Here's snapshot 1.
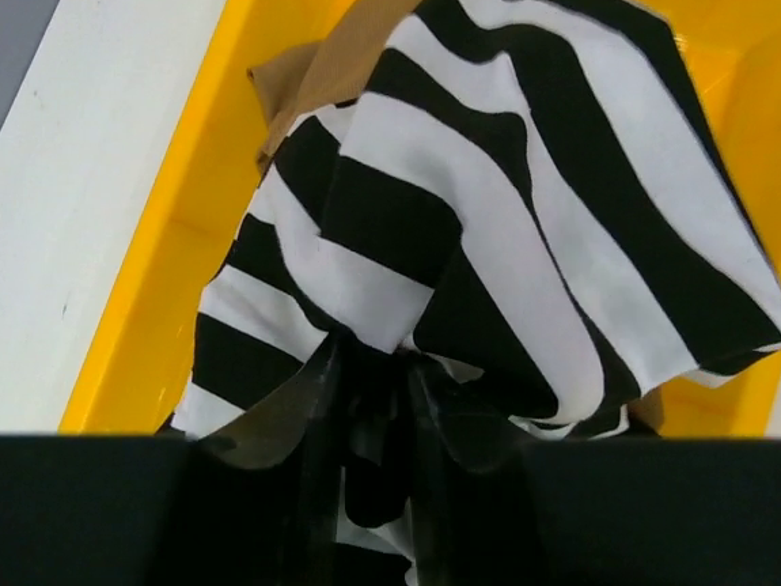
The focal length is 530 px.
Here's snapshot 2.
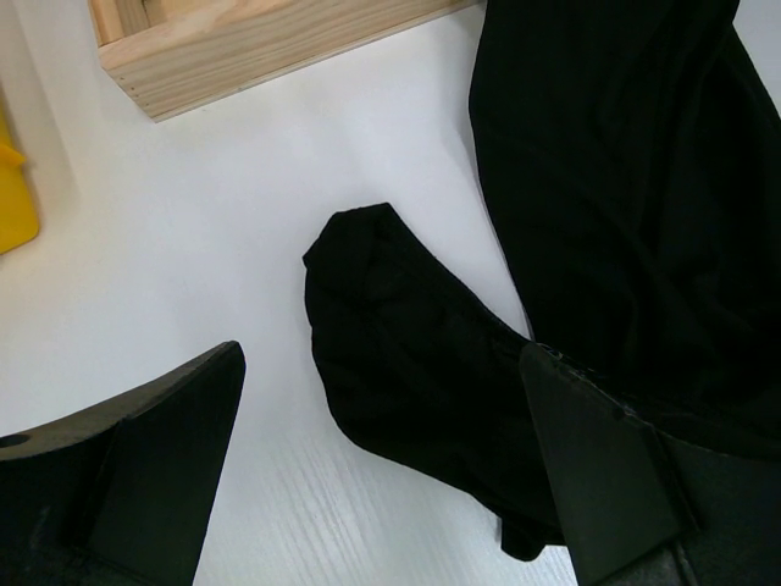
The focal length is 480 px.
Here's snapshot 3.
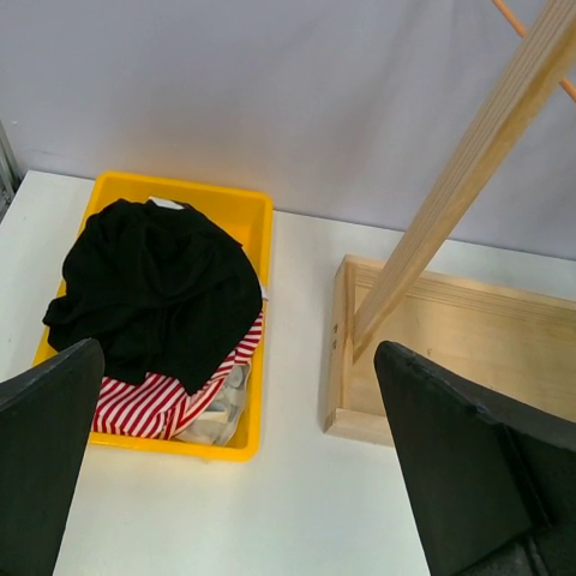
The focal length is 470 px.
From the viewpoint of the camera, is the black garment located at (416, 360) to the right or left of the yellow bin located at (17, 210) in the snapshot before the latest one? right
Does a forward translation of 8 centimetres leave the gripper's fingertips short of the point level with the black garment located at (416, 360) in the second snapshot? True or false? false
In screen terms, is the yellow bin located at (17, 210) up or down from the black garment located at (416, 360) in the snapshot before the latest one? up
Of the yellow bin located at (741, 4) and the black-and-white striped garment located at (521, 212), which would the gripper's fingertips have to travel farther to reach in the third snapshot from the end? the yellow bin
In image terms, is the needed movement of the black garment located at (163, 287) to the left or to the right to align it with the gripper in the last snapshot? right
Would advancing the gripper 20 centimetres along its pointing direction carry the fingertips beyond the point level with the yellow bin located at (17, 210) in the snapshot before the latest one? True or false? true
